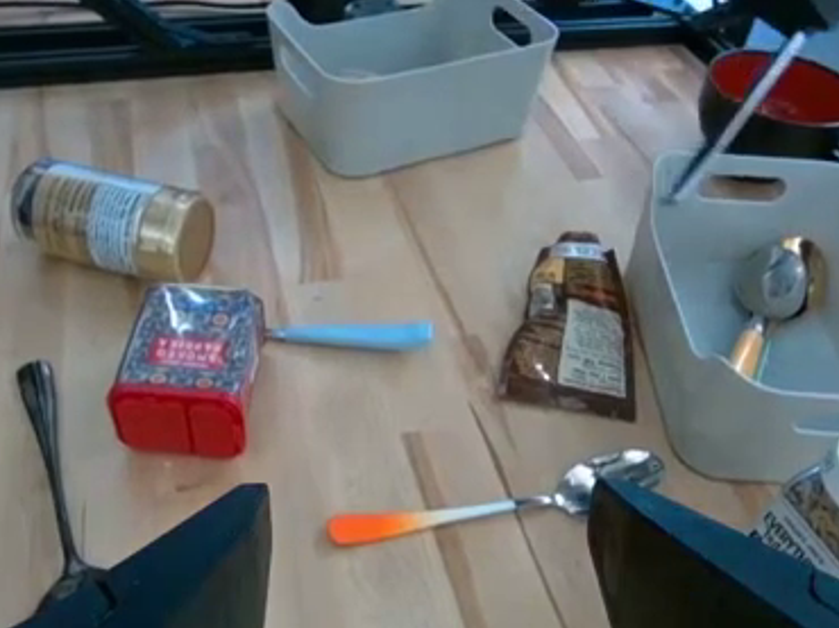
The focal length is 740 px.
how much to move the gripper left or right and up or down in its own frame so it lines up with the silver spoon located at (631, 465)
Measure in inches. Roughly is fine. Right: 5 inches; down: 4 inches.
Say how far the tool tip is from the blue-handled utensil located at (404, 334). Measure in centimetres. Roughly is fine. 33 centimetres.
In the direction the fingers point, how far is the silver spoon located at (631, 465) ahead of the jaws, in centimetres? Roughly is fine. 24 centimetres.
